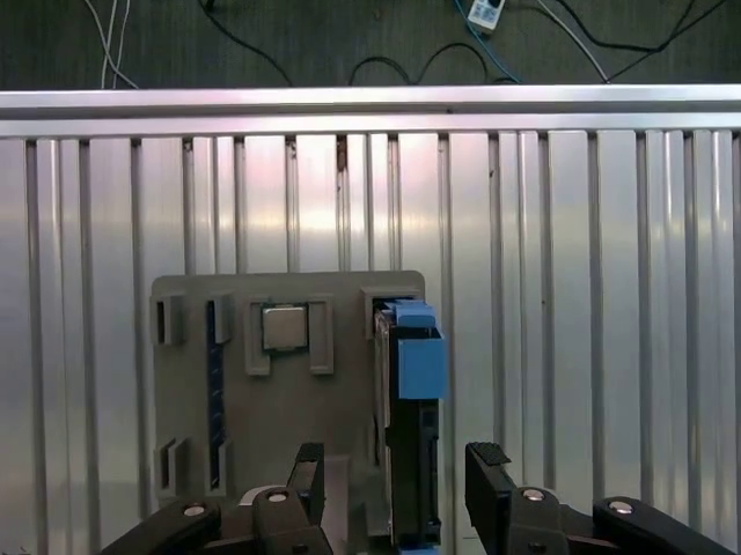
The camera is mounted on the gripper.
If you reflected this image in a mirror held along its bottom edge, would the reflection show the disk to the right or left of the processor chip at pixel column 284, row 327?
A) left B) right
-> B) right
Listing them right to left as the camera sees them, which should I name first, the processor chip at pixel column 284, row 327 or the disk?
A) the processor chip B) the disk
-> B) the disk
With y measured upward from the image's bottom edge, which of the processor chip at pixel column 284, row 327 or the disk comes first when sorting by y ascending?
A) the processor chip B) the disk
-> B) the disk
